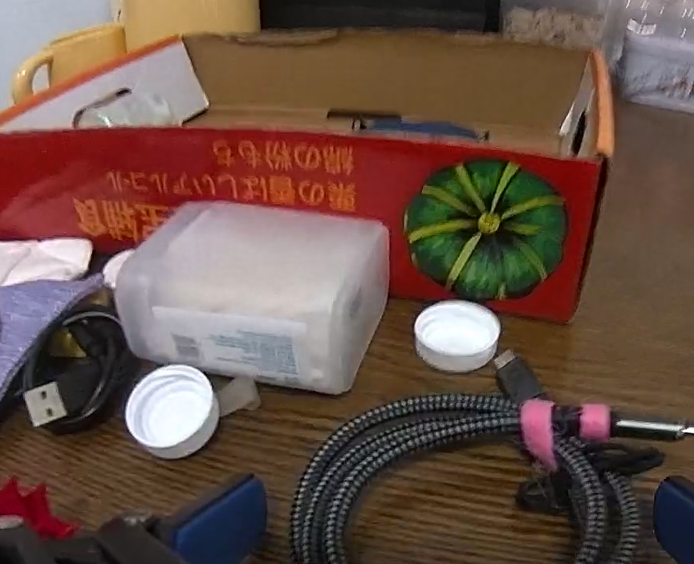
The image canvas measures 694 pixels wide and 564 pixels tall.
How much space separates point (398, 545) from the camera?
14.7 centimetres

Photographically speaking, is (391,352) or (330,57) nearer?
(391,352)

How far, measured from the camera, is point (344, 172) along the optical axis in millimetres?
214

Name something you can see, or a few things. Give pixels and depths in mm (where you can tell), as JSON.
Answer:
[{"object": "translucent plastic container", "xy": [253, 298], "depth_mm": 181}, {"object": "red cardboard box", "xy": [301, 194], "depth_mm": 226}, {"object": "coiled braided cable", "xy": [445, 483]}]

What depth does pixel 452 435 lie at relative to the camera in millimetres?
159

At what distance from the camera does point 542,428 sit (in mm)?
153

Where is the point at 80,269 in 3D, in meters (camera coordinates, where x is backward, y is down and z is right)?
(-0.268, -0.009, -0.129)

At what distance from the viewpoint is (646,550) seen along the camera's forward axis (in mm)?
134

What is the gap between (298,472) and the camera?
6.71 inches

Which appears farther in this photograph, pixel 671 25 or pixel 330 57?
pixel 671 25

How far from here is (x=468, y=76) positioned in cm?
39.6

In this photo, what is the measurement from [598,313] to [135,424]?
0.584 feet

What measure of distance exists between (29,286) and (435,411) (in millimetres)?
178

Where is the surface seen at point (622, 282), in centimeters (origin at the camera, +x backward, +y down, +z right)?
(-24.4, -0.1, 12.1)

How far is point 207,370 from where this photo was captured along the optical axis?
19.7 centimetres

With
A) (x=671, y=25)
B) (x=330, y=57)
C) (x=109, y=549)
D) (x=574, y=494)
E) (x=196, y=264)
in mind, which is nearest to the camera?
(x=109, y=549)

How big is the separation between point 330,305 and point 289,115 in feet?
1.032

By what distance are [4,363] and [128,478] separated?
0.074m
